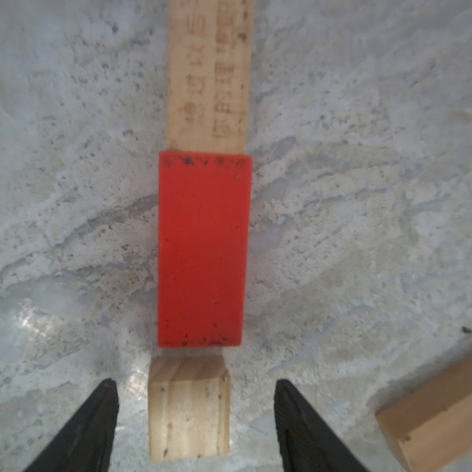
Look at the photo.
**tool tip to the loose wood block at (471, 400), distance please
(in cm) Round it.**
roughly 11 centimetres

**whats the distance gripper tips -> the long wood bar at (209, 73)
(in cm) Round it.**
roughly 10 centimetres

**What planar nudge makes the fingers point straight at the red bar at (201, 248)? (in cm) Round it.**
0 centimetres to the right; 5 centimetres up

**Estimate the camera's range to the short wood block at (190, 412). (in cm) Round it.**
roughly 9 centimetres

**how far do the fingers have to go forward to get to the red bar at (201, 248)
(in cm) Round it.**
roughly 1 centimetre

